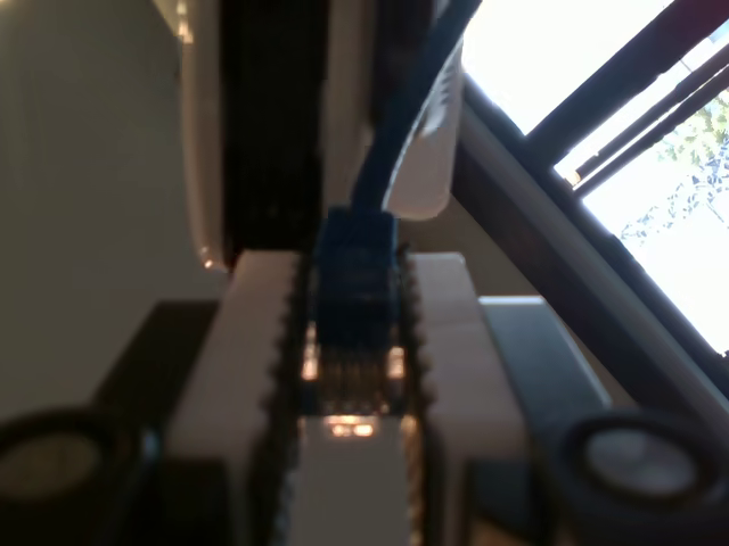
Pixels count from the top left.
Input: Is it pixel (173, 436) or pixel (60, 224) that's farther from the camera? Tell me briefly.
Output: Between pixel (60, 224) and pixel (173, 436), the one that lies farther from the camera is pixel (60, 224).
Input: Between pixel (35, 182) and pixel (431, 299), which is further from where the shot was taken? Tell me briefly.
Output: Of pixel (431, 299) and pixel (35, 182), the one farther from the camera is pixel (35, 182).
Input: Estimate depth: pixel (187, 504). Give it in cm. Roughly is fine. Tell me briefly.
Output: Along the camera's viewing axis, pixel (187, 504) is 7 cm out.
